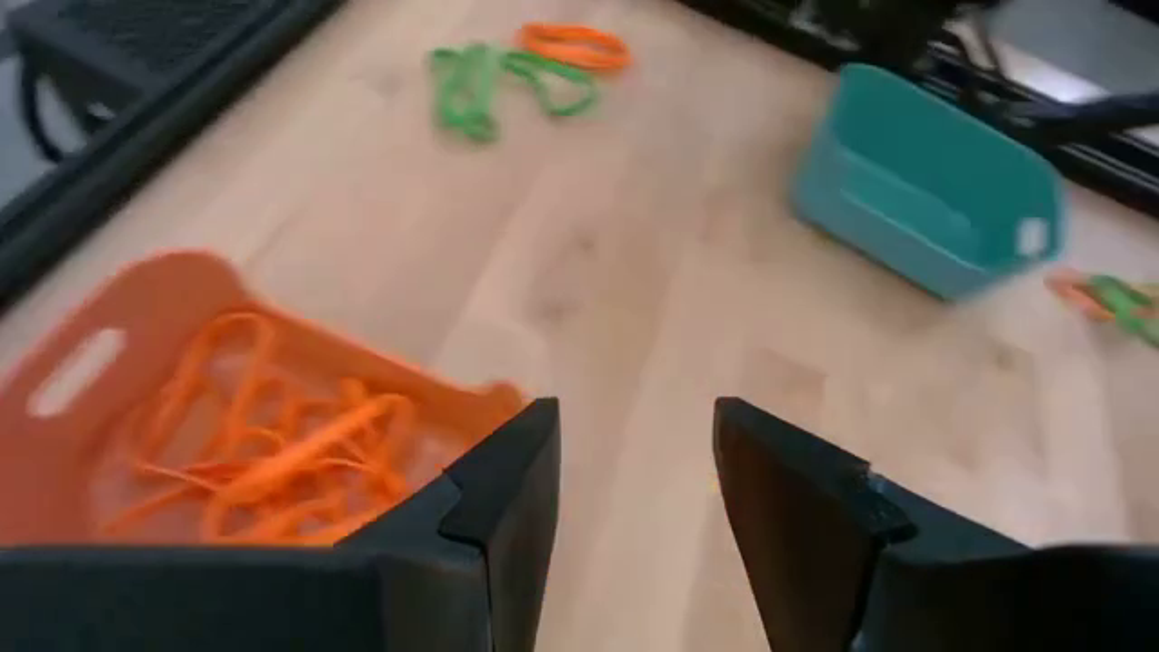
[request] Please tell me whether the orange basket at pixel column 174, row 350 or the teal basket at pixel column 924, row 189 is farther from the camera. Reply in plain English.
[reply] The teal basket is further.
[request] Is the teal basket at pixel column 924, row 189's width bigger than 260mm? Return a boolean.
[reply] false
